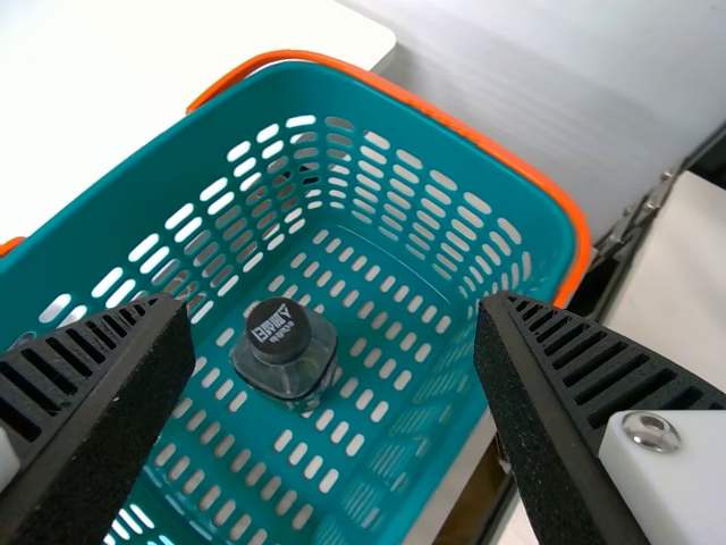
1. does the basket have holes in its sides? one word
Yes
2. the depth at the black-capped bottle at 283,353? Use a full sentence.
Looking through the camera, the black-capped bottle at 283,353 is about 10.4 inches away.
3. Distance from camera to the surface at 169,241: does it exceed 30 inches?
Nope.
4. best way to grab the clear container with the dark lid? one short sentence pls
Come in from above and close the fingers gently around its sides, keeping clear of the surrounding walls.
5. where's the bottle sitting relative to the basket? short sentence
The bottle is inside the teal basket, on its floor.
